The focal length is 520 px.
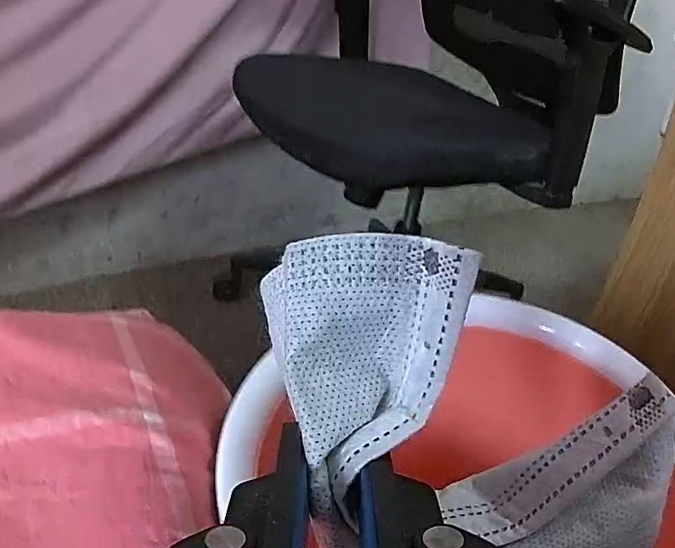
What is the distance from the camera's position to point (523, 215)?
64.08 inches

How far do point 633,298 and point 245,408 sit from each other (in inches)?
24.94

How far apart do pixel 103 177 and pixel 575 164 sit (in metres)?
0.779

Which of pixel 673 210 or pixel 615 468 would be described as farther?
pixel 673 210

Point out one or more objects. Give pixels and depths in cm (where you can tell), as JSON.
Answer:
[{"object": "crumpled grey dotted face mask", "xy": [367, 344], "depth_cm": 11.4}, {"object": "black mesh office chair", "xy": [402, 119]}, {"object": "pink checked cloth", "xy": [2, 411], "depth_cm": 21.1}, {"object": "white-rimmed orange plastic bin", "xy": [238, 411], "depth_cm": 24.9}]

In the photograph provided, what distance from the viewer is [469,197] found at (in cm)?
151.4

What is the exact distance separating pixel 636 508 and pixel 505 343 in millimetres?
212

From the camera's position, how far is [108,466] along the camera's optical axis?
205mm

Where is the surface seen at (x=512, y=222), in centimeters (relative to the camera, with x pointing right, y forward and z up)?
(55.0, 157.8, 16.6)

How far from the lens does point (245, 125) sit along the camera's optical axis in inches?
38.65

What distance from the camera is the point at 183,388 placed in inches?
11.05

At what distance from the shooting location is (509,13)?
2.497 ft

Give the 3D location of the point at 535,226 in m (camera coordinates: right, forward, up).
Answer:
(0.629, 1.578, 0.155)

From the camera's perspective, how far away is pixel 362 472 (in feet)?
0.326

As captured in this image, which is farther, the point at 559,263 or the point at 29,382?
the point at 559,263

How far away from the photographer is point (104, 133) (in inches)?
32.62

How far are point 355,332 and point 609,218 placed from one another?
1945mm

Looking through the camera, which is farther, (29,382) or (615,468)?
(29,382)
